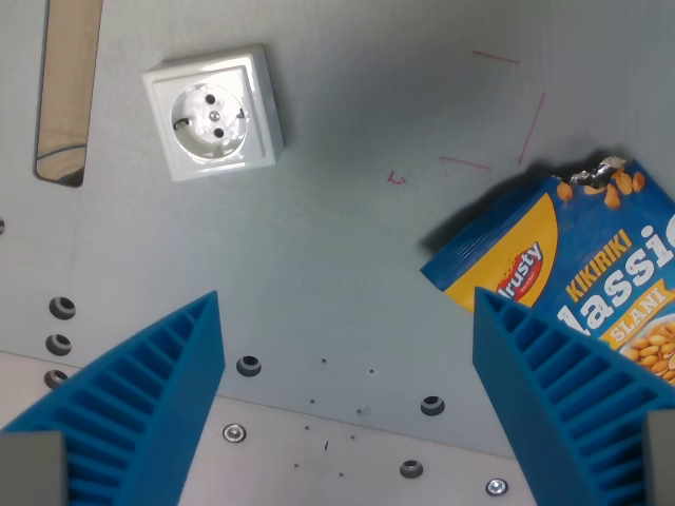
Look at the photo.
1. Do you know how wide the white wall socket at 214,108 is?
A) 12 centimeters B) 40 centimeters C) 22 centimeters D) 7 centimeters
D)
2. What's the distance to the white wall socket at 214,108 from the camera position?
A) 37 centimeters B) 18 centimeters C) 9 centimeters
A)
